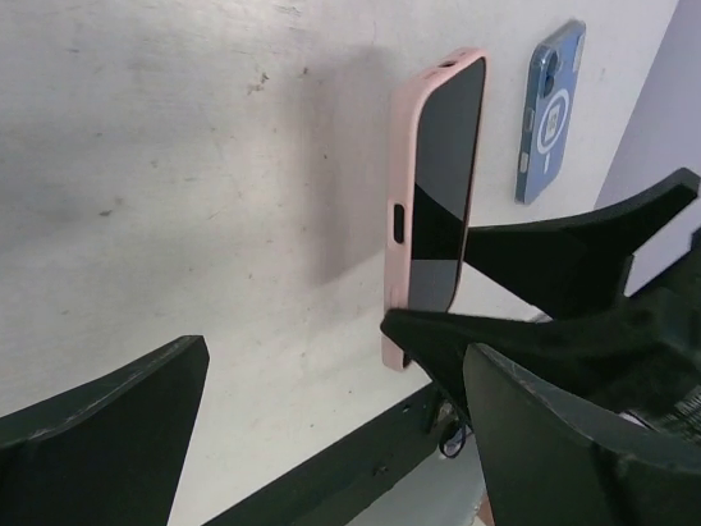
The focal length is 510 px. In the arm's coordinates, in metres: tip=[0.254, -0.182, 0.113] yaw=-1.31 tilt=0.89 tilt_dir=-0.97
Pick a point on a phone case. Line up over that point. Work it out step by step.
Phone case: at (408, 100)
Spot straight below the gripper: (154, 240)
Error right in the picture ≈ 0.071 m
Error up in the picture ≈ 0.052 m
Picture right, in the arm's axes = (cos(yaw), sin(yaw)) = (cos(-1.31), sin(-1.31)) = (0.258, -0.966)
Picture up, in the arm's axes = (-sin(yaw), cos(yaw)) = (0.966, 0.258)
Move = error right · picture right + error up · picture up = 0.071 · (0.258, -0.966) + 0.052 · (0.966, 0.258) = (0.069, -0.055) m
New position = tip + move = (0.254, -0.182) + (0.069, -0.055) = (0.323, -0.237) m
Length of the move = √(0.069² + (-0.055)²) = 0.088 m
Lined up before moving (within 0.02 m)? 0.088 ≥ 0.02, so no
